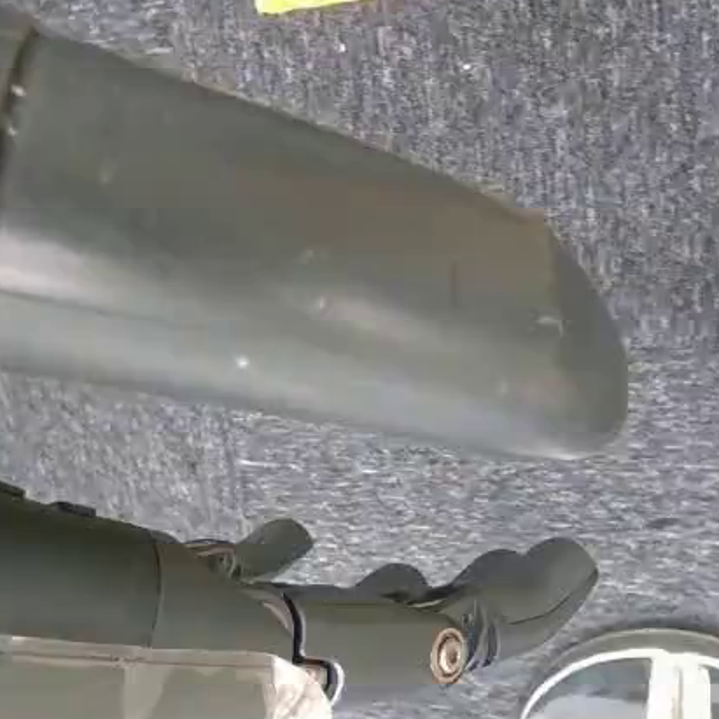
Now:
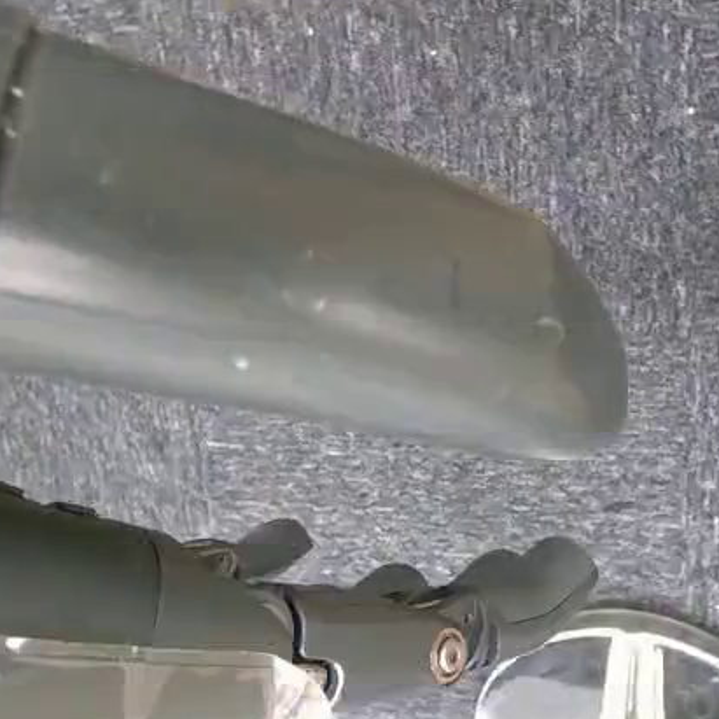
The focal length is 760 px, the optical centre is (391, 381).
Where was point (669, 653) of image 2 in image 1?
[715, 674]
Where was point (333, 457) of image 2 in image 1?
[368, 475]
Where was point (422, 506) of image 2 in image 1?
[459, 524]
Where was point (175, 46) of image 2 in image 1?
[207, 66]
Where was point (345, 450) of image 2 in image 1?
[380, 468]
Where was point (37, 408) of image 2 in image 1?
[71, 428]
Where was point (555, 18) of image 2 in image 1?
[590, 28]
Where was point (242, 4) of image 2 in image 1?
[273, 23]
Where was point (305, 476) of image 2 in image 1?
[340, 495]
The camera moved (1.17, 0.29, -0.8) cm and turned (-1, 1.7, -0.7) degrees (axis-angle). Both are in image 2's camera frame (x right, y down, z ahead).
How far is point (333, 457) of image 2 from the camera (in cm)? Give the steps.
Same point in image 1: (368, 475)
Lens distortion: small
Without the rotation = (368, 475) rotated by (1, -1.7, 0.7) degrees = (344, 461)
Disparity in x = 344 - 333 = 11 px
Pixels from centre = 344 - 391 = -47 px
Depth = (focal length * move right - pixels from centre * move ahead) / disparity = (760 * 1.17 - (-47) * (-0.8)) / 11 = (889.2 - 37.6) / 11 = 851.6 / 11 = 77.4 cm
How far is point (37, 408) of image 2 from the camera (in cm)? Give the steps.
Same point in image 1: (71, 428)
Lens distortion: small
Without the rotation = (71, 428) rotated by (1, -1.7, 0.7) degrees = (44, 411)
Disparity in x = 44 - 37 = 7 px, too small to triangulate
Depth by eye: about 89.0 cm
